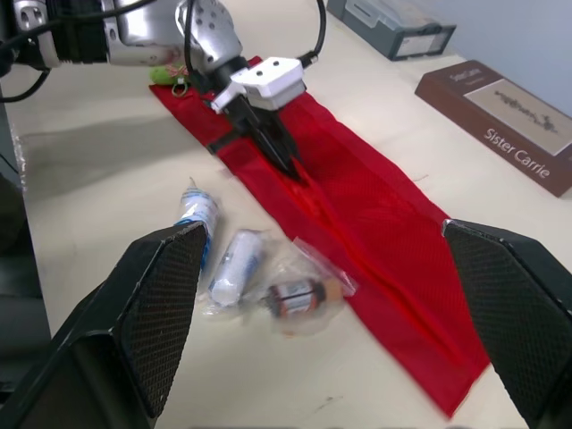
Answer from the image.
Of the surface at [531, 407] and the surface at [469, 245], the camera is farther from the surface at [469, 245].
The distance from the surface at [557, 411] to the surface at [297, 85] is 11.5 inches.
In the real scene, the surface at [469, 245] and the surface at [531, 407] are separated by 1.4 inches, point to point.
The distance from the surface at [376, 147] to the surface at [359, 273] is 8.0 inches.
The surface at [390, 313] has a depth from the camera of 11.9 inches.
